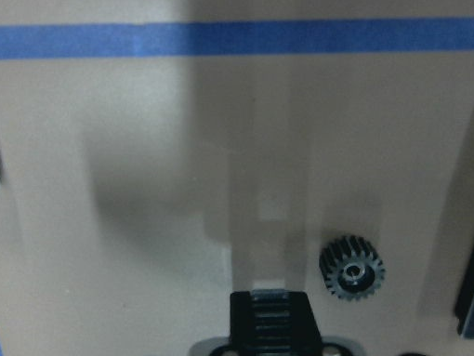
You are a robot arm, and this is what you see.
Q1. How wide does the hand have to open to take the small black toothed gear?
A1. Best guess: 2.2 centimeters.

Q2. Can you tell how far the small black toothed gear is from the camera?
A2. Somewhere near 16.2 centimeters.

